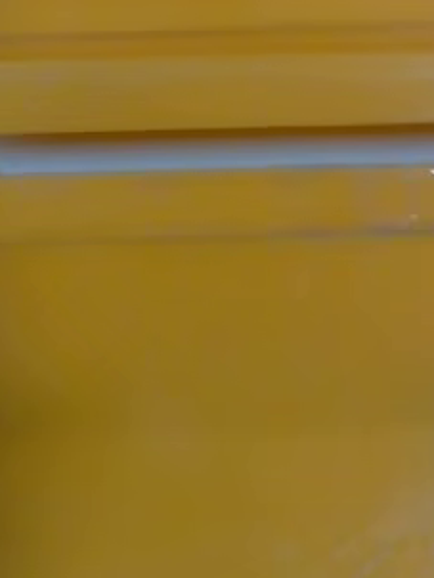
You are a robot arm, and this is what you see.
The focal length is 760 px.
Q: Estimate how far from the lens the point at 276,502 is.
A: 26.0 cm
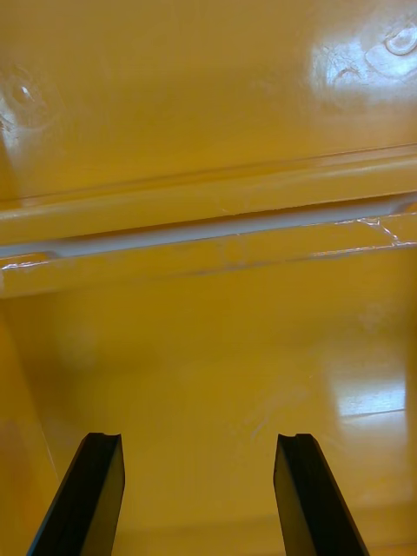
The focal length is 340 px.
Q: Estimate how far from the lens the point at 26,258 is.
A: 15.2 cm
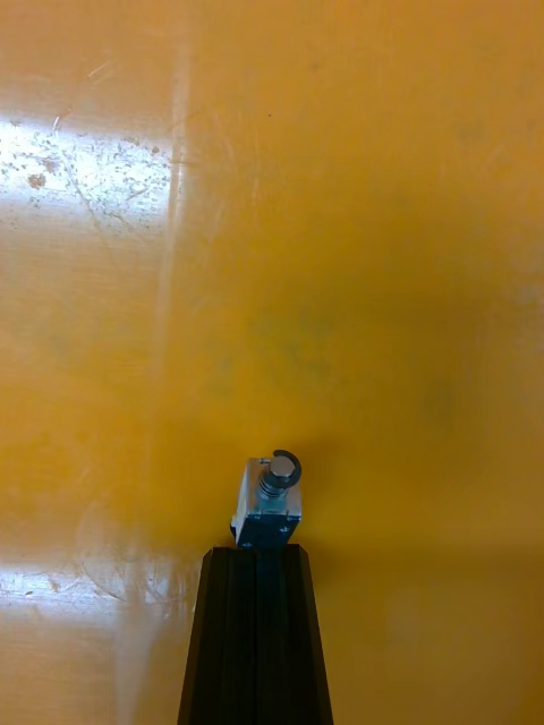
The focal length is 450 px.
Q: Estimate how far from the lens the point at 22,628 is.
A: 10.4 cm
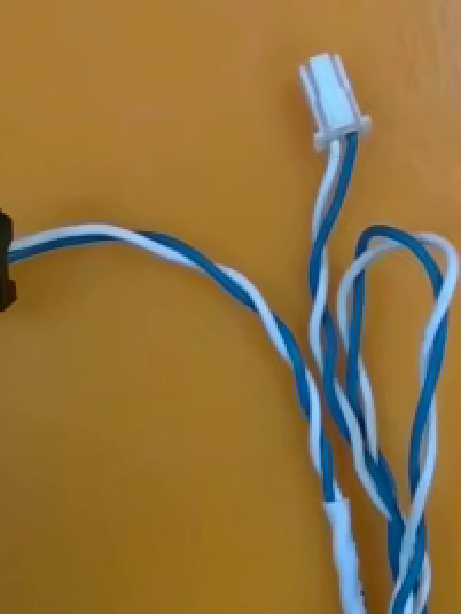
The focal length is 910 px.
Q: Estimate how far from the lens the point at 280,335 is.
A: 9.7 cm
